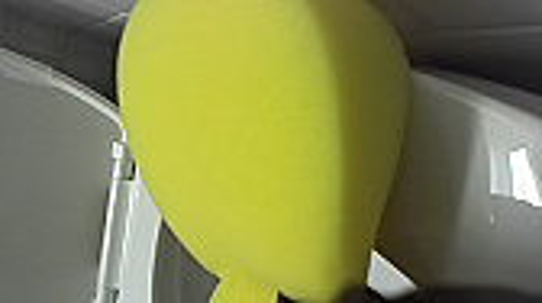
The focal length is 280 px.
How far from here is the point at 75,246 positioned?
320 mm

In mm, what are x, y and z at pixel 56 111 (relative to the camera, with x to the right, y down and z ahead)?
(-224, -47, 304)

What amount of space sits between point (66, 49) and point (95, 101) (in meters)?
0.28

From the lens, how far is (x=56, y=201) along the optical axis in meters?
0.31

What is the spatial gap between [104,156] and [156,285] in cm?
15.8

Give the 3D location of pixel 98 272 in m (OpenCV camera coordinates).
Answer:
(-0.195, 0.140, 0.332)

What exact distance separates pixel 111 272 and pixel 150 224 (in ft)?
0.28

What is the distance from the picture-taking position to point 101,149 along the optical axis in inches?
12.91

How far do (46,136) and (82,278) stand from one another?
6.57 inches

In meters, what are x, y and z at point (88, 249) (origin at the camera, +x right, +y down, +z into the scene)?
(-0.204, 0.112, 0.327)

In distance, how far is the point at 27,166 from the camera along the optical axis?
0.30 metres

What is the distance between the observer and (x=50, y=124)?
0.30 m

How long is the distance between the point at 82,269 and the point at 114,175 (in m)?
0.11

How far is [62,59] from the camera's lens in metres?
0.49

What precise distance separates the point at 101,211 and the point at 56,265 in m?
0.07

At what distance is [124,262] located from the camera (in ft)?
1.05

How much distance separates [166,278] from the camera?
0.999 ft

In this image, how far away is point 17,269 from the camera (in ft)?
0.97
